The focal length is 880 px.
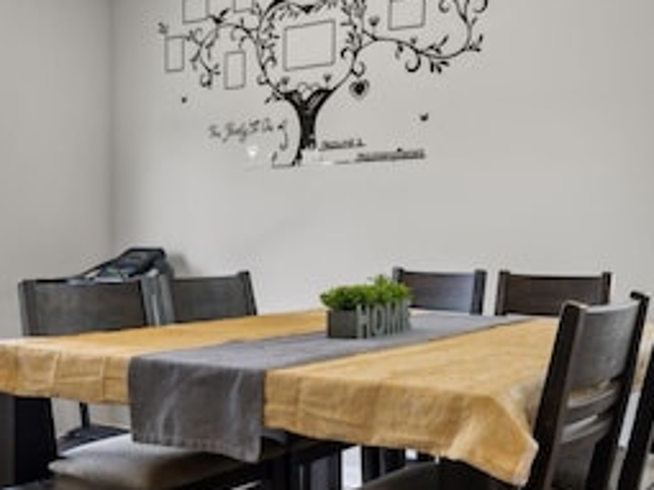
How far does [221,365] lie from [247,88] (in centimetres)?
286

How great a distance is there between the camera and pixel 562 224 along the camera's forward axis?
338 centimetres

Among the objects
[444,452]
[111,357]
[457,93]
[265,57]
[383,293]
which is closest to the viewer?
[444,452]

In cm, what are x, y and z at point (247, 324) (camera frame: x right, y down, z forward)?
(-23, 23, 259)

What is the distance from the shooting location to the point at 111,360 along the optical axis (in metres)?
1.89

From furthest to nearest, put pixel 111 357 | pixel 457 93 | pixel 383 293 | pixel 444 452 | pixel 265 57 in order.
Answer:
pixel 265 57 > pixel 457 93 > pixel 383 293 > pixel 111 357 > pixel 444 452

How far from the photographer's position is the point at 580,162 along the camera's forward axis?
3.33 m

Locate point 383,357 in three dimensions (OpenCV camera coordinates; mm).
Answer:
(123, 239, 1861)

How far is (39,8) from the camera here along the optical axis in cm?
471

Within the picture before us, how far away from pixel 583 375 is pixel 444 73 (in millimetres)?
2418

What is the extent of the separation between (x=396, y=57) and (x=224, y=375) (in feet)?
8.11

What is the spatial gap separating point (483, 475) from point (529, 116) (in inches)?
89.9

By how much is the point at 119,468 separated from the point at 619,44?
2.31m

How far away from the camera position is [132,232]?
4.93 meters

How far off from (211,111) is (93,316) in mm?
2210

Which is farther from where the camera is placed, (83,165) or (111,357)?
(83,165)

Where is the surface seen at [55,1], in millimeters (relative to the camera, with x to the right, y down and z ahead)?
(-1431, -1293, 4784)

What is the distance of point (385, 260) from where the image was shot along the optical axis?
391 cm

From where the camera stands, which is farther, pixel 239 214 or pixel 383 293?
pixel 239 214

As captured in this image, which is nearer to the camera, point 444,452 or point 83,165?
point 444,452

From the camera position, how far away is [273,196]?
4.31 metres

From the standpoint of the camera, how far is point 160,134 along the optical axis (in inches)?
189

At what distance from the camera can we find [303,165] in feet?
13.8
